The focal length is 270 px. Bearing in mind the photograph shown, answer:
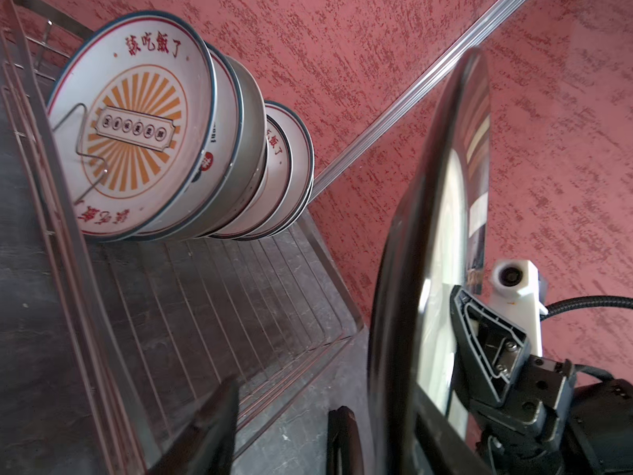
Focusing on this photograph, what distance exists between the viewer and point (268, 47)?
503 millimetres

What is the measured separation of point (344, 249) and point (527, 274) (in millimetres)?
592

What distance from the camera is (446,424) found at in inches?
2.74

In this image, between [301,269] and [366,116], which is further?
[366,116]

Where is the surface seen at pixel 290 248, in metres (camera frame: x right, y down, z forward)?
(-0.058, 0.023, 0.602)

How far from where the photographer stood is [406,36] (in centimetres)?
62.1

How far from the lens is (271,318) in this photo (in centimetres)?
41.7

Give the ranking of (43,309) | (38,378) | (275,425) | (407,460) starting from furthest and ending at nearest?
1. (275,425)
2. (43,309)
3. (38,378)
4. (407,460)

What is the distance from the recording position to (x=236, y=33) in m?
0.463

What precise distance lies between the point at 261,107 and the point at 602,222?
68.9cm

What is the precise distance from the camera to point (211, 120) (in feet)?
0.670

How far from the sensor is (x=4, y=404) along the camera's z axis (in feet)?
0.567

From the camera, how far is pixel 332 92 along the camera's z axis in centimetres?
65.1

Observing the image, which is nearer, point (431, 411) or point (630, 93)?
point (431, 411)

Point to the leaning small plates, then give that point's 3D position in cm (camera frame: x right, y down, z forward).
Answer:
(133, 127), at (-17.3, -9.7, 25.1)

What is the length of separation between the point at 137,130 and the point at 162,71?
57 mm

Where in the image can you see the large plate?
[400,296]

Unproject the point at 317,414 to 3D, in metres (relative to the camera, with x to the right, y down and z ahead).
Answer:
(0.001, 0.233, 0.377)

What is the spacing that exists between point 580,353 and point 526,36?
688 millimetres
